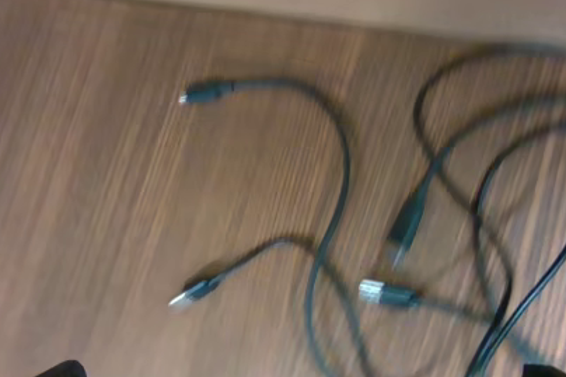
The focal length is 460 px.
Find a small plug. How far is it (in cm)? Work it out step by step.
Location: (205, 91)
Edge pixels: (181, 95), (234, 87)
Size in the image = sqrt((234 - 181)**2 + (95 - 87)**2) = 54 px
Physical size ~ 3.9 cm
Depth = focal length * physical size / size in the image = 460 * 3.9 / 54 = 33.2 cm
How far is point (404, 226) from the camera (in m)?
0.265
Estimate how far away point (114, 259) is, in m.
0.315
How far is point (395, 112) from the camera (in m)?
0.278
